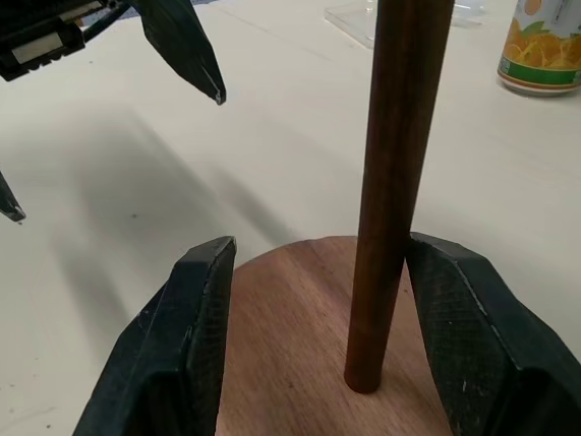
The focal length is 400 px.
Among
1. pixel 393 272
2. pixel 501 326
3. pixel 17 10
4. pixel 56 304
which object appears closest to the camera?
pixel 501 326

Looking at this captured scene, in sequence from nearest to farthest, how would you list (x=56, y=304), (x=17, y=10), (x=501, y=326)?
1. (x=501, y=326)
2. (x=17, y=10)
3. (x=56, y=304)

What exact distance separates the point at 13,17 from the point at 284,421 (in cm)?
15.9

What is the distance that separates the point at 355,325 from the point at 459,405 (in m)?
0.046

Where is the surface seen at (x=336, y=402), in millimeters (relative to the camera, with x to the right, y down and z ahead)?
(14, 58, 127)

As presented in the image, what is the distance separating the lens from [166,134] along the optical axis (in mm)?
287

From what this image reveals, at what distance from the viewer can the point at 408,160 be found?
0.079 m

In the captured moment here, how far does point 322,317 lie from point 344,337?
0.037 ft

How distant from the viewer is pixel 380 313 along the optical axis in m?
0.108

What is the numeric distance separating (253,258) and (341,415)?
0.244 ft

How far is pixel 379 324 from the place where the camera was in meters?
0.112

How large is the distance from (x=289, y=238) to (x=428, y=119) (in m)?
0.131

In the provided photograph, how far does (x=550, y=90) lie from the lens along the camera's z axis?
12.47 inches

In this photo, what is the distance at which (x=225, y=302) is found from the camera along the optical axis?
83mm

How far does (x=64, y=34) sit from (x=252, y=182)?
0.121 meters

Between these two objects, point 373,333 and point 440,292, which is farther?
point 373,333

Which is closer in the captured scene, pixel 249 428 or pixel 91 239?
pixel 249 428

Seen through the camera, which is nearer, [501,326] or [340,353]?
[501,326]

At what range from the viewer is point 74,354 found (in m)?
0.158

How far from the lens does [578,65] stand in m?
0.307

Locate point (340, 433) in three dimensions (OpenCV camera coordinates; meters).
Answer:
(0.015, 0.064, 0.120)

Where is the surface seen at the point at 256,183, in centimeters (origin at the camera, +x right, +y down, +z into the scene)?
(-2.0, -2.1, 23.8)

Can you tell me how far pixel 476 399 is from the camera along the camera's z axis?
67mm
